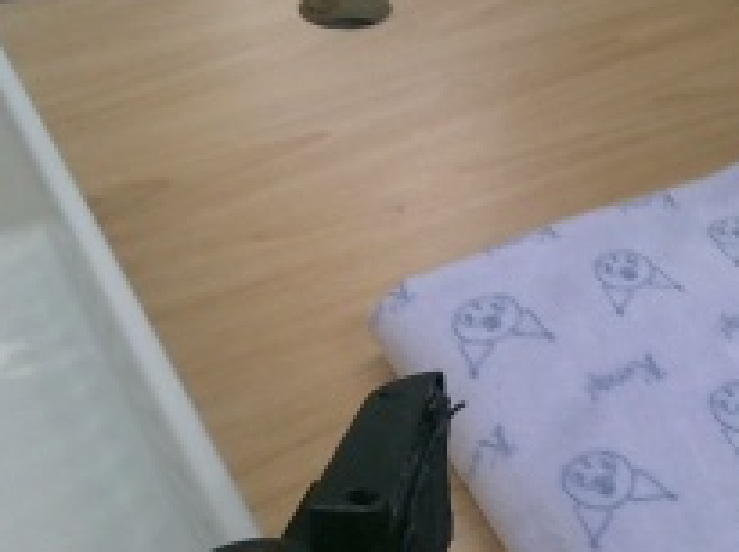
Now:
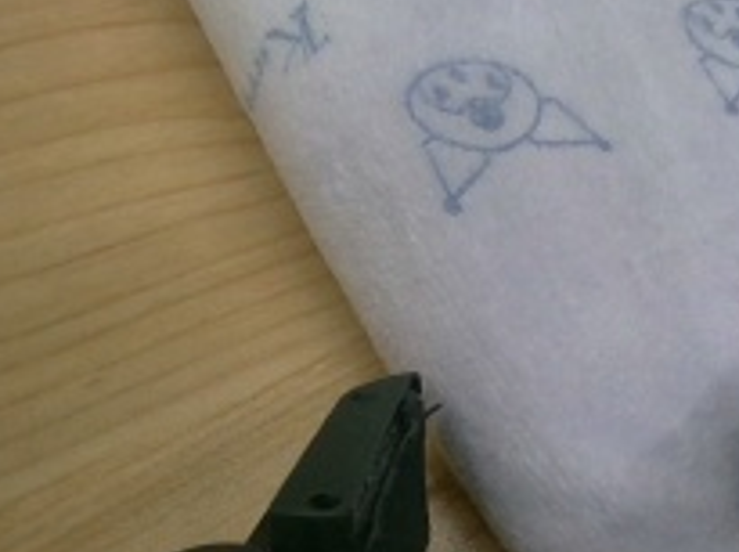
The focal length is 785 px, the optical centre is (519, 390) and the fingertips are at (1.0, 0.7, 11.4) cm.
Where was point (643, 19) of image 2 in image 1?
[686, 409]
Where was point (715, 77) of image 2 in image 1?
[733, 441]
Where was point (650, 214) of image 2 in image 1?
[702, 535]
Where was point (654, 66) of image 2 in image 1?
[696, 440]
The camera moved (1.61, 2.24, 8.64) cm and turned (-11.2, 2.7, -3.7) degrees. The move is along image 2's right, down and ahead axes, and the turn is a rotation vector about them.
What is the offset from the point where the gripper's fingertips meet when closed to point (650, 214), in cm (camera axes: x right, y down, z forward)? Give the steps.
In image 1: (702, 535)
Lens distortion: small
Corrected for the turn = (702, 535) rotated by (11.2, -2.7, 3.7) degrees = (656, 389)
Parallax in y = 389 - 214 = 175 px
Pixels from centre = 389 - 390 = -1 px
Depth = (focal length * move down - pixels from centre * move ahead) / parallax = (785 * 2.24 - (-1) * 8.64) / 175 = (1758.4 - (-8.64)) / 175 = 1767.04 / 175 = 10.1 cm
Right of the camera = (x - centre x) * depth / focal length = (650 - 519) * 10.1 / 785 = 1.7 cm
Down from the camera = (y - centre y) * depth / focal length = (214 - 390) * 10.1 / 785 = -2.3 cm
Offset = (right, down, depth) - fingertips = (1.7, -2.3, 10.1) - (1.0, 0.7, 11.4) = (0.7, -3.0, -1.3) cm
Would the fingertips close on that exact spot? no
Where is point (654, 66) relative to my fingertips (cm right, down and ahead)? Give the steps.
In image 1: (696, 440)
Lens distortion: small
Corrected for the turn = (696, 440) rotated by (11.2, -2.7, 3.7) degrees = (660, 296)
Parallax in y = 296 - 66 = 230 px
Pixels from centre = 296 - 390 = -94 px
Depth = (focal length * move down - pixels from centre * move ahead) / parallax = (785 * 2.24 - (-94) * 8.64) / 230 = (1758.4 - (-812.16)) / 230 = 2570.56 / 230 = 11.2 cm
Right of the camera = (x - centre x) * depth / focal length = (654 - 519) * 11.2 / 785 = 1.9 cm
Down from the camera = (y - centre y) * depth / focal length = (66 - 390) * 11.2 / 785 = -4.6 cm
Offset = (right, down, depth) - fingertips = (1.9, -4.6, 11.2) - (1.0, 0.7, 11.4) = (0.9, -5.3, -0.2) cm
Would the fingertips close on that exact spot? no
